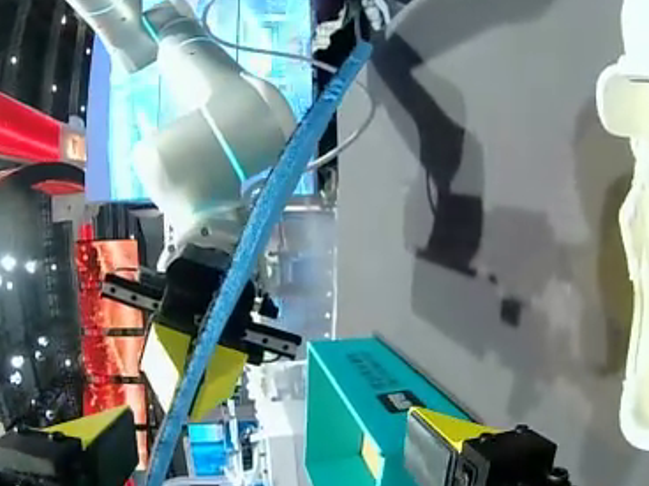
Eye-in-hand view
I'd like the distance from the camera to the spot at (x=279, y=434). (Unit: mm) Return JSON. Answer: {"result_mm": 5064}
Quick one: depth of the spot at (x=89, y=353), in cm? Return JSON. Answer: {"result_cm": 567.4}
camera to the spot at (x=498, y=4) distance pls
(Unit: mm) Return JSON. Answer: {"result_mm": 337}
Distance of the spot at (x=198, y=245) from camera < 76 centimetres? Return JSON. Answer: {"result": true}
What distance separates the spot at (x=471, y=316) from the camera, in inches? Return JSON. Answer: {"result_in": 17.3}
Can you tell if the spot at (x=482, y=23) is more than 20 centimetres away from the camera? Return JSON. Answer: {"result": true}
